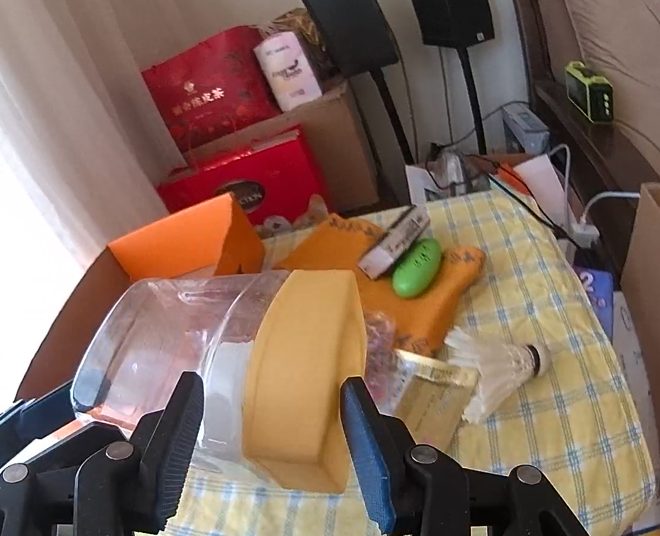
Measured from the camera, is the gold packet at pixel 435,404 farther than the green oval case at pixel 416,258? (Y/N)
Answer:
N
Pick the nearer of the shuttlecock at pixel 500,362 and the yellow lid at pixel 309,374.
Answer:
yellow lid
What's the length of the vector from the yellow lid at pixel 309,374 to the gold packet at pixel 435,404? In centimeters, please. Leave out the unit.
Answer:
17.8
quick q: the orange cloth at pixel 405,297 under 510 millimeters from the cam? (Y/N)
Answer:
Y
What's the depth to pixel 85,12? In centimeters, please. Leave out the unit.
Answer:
46.9
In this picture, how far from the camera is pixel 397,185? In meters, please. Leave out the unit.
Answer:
1.071
